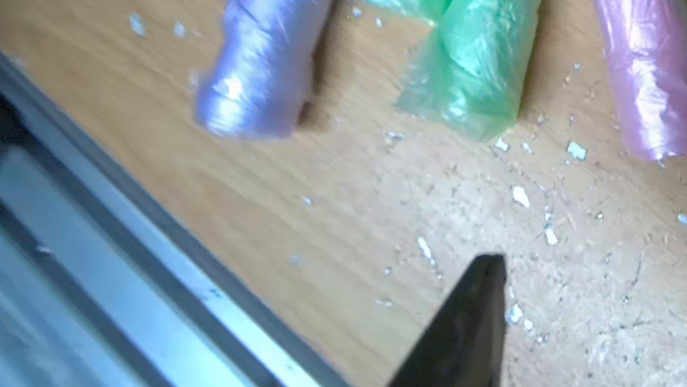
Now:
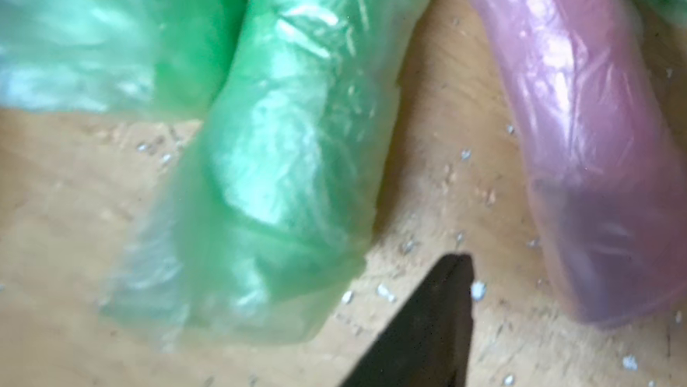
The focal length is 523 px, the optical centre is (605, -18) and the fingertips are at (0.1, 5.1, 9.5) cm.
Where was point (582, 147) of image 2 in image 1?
[637, 40]
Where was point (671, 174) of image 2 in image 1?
out of view
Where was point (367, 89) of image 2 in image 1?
[519, 8]
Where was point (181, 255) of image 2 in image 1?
[430, 74]
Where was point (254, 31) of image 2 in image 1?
out of view
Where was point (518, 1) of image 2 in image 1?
out of view
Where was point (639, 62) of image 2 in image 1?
out of view
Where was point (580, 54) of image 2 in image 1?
out of view
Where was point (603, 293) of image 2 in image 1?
[647, 130]
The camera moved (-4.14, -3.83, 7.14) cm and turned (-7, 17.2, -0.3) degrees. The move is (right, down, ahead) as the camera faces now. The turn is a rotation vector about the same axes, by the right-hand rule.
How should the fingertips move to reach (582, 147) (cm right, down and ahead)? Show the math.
In image 1: (637, 40)
Lens distortion: small
Corrected for the turn = (637, 40) rotated by (7, -17.2, 0.3) degrees = (477, -24)
Shift in y = -24 - 147 = -171 px
Pixels from centre = -24 - (-18) = -6 px
Depth = (focal length * move down - pixels from centre * move ahead) / shift = (523 * (-3.83) - (-6) * 7.14) / (-171) = (-2003.09 - (-42.84)) / (-171) = -1960.25 / (-171) = 11.5 cm
Right of the camera: about -0.5 cm
Down from the camera: about 3.4 cm
Offset = (right, down, depth) - fingertips = (-0.5, 3.4, 11.5) - (0.1, 5.1, 9.5) = (-0.6, -1.7, 2.0) cm
Between the fingers? no
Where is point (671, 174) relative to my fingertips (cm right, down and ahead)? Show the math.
In image 1: out of view, so can't triangulate
Depth: about 12.5 cm
Right of the camera: about 1.6 cm
Down from the camera: about 4.3 cm
Offset = (right, down, depth) - fingertips = (1.6, 4.3, 12.5) - (0.1, 5.1, 9.5) = (1.5, -0.8, 3.0) cm
Between the fingers? no
